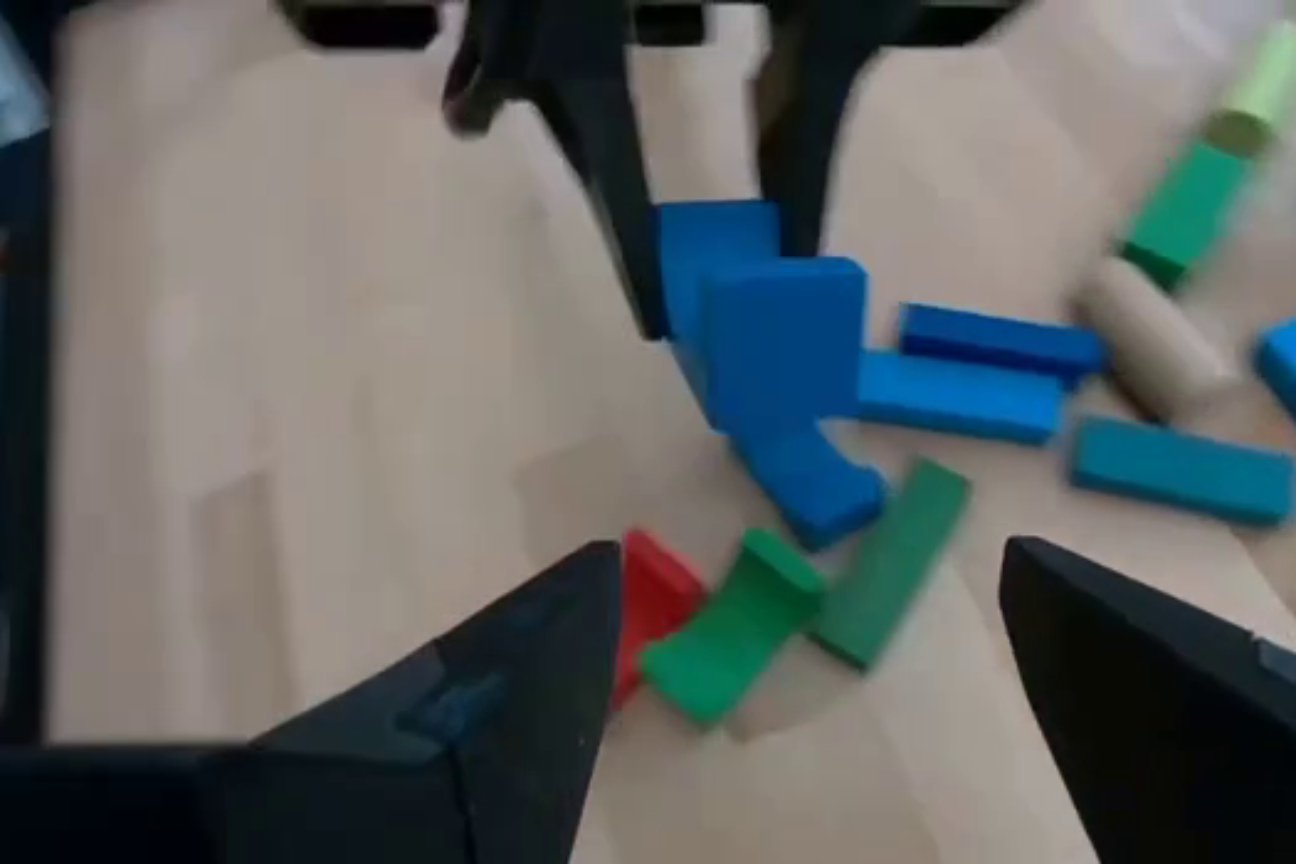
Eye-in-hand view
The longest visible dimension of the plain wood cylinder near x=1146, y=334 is 63mm.
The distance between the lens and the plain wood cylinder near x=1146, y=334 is 289mm.
